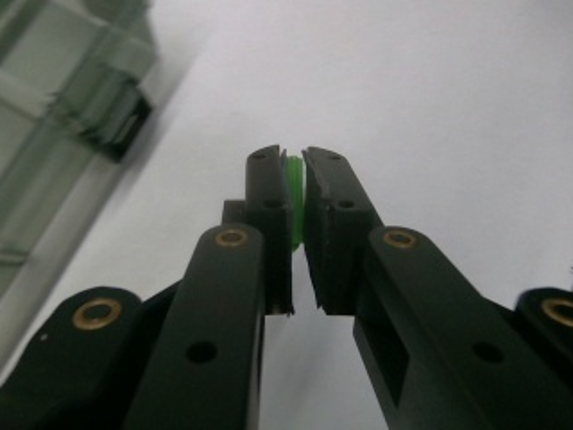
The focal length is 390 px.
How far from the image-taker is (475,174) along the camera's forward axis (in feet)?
0.55

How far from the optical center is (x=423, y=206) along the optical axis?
16.1cm

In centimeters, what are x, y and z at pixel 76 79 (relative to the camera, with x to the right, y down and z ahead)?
(-6.1, -3.9, 11.0)

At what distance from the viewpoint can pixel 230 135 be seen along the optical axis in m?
0.16

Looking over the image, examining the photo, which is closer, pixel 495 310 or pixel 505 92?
pixel 495 310

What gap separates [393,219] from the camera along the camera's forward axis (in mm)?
158

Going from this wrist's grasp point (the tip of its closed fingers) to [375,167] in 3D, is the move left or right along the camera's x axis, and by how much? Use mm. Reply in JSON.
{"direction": "right", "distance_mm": 36}

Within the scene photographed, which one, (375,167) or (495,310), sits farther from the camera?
(375,167)

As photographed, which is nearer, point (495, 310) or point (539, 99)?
point (495, 310)

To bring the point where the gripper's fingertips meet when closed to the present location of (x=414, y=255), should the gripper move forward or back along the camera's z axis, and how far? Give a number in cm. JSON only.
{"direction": "back", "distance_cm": 3.3}

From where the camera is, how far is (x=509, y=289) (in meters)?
0.16

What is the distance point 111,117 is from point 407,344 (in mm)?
111

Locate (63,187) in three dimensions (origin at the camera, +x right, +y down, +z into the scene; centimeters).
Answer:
(-8.0, -1.0, 13.5)

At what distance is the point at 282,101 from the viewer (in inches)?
6.36

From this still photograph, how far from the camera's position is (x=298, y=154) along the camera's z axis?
15.8 cm

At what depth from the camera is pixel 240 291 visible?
0.211 ft

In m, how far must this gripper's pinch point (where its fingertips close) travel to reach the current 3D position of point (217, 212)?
0.05

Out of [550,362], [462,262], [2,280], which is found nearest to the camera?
[550,362]

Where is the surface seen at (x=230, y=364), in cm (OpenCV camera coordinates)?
(-0.7, 2.0, 5.1)

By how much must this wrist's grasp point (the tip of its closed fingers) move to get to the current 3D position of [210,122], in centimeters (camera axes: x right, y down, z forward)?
(-3.1, -3.3, 4.8)

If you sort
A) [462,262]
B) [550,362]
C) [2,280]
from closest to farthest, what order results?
[550,362] < [2,280] < [462,262]

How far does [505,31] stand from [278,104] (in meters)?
0.11

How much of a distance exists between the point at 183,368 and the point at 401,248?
0.05m

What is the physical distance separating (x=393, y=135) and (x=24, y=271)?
0.15m

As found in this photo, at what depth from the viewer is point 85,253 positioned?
14.1 cm

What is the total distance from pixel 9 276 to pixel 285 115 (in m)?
0.12

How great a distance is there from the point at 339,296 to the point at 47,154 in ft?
0.31
